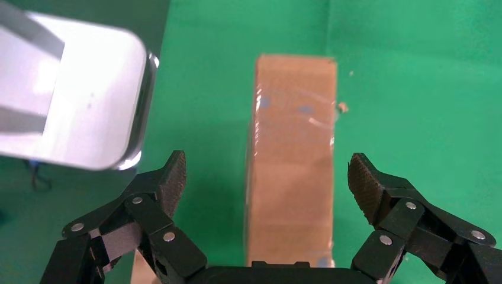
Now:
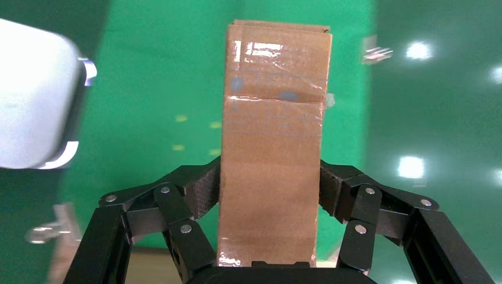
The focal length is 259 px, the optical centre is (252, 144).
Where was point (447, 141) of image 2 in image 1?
out of view
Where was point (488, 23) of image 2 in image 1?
out of view
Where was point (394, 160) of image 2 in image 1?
out of view
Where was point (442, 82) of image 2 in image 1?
out of view
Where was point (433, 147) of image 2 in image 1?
out of view
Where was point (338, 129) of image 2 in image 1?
[473, 105]
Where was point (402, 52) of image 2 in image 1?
out of view
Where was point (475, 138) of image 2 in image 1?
out of view
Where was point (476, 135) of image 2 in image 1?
out of view
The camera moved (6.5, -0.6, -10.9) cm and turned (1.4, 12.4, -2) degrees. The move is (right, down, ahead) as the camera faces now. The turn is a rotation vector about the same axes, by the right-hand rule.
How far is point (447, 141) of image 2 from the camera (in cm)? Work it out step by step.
Match in image 1: out of view, so can't triangulate
Estimated depth: about 64.3 cm
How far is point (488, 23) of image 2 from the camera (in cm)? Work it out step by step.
Match in image 1: out of view, so can't triangulate
Estimated depth: about 69.9 cm
